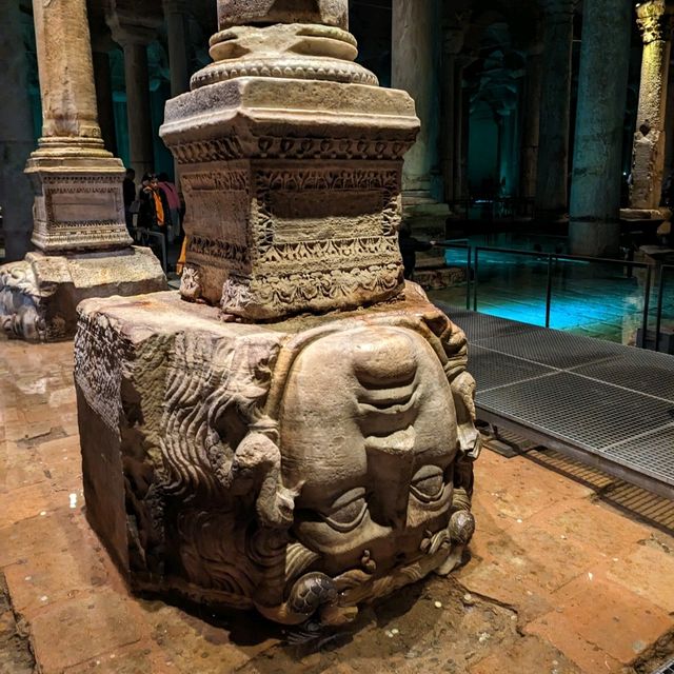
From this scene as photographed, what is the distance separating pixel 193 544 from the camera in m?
2.30

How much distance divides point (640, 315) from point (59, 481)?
6.38m

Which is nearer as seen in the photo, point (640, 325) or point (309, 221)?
point (309, 221)

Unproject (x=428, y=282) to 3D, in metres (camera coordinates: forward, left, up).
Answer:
(9.32, -1.30, 0.78)

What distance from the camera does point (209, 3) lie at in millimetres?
16391

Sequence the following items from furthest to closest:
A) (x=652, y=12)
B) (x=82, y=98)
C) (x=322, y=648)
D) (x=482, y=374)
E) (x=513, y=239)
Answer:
(x=513, y=239) > (x=652, y=12) > (x=82, y=98) > (x=482, y=374) > (x=322, y=648)

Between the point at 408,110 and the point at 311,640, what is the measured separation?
80.7 inches

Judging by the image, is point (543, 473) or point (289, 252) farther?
point (543, 473)

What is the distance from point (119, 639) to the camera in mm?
2201

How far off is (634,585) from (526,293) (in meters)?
6.75

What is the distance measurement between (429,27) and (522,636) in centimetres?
885

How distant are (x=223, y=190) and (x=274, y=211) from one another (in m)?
0.28

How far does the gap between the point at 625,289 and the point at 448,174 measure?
1056 cm

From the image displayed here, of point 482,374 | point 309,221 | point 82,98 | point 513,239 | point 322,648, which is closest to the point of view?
point 322,648

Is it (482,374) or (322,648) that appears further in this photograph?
(482,374)

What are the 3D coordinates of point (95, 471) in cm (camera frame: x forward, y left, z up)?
(280, 104, -58)

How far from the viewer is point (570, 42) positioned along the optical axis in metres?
13.8

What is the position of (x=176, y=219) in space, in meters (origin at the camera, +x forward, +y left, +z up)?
(13.45, 3.31, 2.42)

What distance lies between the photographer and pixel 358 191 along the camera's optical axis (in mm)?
2680

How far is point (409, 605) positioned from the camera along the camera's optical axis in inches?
94.6

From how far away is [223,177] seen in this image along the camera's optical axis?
8.45 feet

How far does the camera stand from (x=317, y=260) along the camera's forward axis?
2604 mm

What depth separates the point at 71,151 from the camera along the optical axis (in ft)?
21.5
